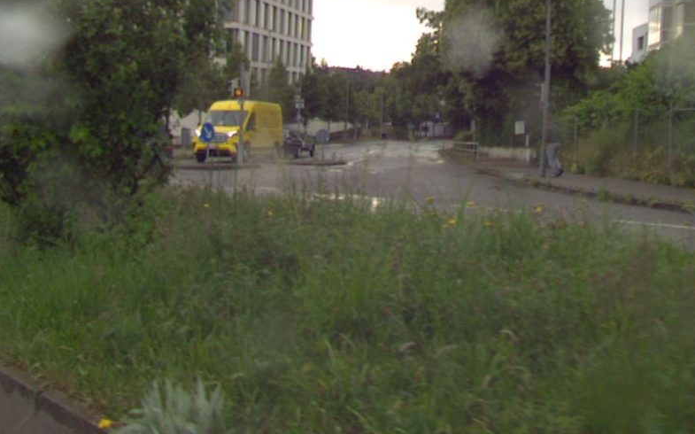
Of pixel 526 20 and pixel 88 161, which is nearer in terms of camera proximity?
pixel 88 161

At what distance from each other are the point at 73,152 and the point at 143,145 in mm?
479

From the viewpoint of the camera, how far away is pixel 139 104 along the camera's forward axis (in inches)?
220

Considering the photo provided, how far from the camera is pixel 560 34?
3889 cm

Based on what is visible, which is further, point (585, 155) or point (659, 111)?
point (585, 155)

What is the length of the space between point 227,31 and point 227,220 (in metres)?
1.47

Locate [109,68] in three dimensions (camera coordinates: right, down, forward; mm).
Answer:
(-1520, -922, 5582)

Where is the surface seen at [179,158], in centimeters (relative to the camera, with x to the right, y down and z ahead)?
(-115, -39, 606)

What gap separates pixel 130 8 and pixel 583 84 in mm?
36669

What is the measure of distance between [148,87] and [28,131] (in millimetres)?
778

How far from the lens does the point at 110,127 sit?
18.6 feet

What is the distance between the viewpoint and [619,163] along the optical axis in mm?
24296

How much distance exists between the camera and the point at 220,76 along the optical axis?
602 centimetres

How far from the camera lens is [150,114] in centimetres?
562

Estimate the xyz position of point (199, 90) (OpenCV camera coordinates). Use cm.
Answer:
(-102, -84, 603)

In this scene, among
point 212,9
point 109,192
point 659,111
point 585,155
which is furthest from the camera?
point 585,155

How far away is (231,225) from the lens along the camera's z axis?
726 cm

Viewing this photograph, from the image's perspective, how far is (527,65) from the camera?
39.2 metres

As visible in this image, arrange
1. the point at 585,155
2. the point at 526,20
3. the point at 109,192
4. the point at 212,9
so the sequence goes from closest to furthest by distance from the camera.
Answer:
the point at 212,9 → the point at 109,192 → the point at 585,155 → the point at 526,20

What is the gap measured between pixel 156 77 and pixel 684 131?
17728 millimetres

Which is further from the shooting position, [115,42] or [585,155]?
[585,155]

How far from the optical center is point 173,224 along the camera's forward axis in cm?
715

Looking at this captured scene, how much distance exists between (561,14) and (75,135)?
36.7 meters
